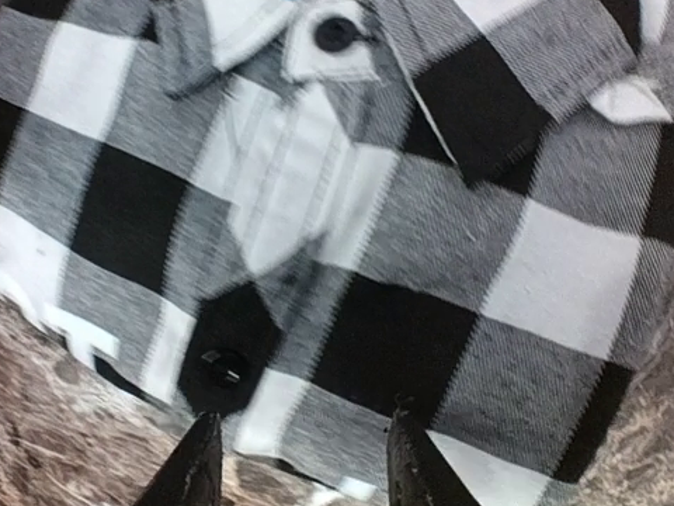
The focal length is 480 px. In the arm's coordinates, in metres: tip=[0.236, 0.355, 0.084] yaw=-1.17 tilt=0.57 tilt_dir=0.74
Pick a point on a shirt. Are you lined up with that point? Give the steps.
Shirt: at (402, 186)
Spot straight below the gripper: (330, 387)
Offset right in the image ≈ 0.020 m
Offset up in the image ≈ 0.055 m
Image right, in the arm's axes = (cos(yaw), sin(yaw)) = (cos(-1.17), sin(-1.17)) = (0.390, -0.921)
Image up, in the arm's axes = (-sin(yaw), cos(yaw)) = (0.921, 0.390)
Move = offset right * image right + offset up * image up = 0.020 * (0.390, -0.921) + 0.055 * (0.921, 0.390) = (0.058, 0.003) m
Goal = tip + move = (0.236, 0.355) + (0.058, 0.003) = (0.294, 0.358) m
Distance to move = sqrt(0.058^2 + 0.003^2) = 0.058 m
Lined up (within 0.02 m)? 0.058 >= 0.02, so no
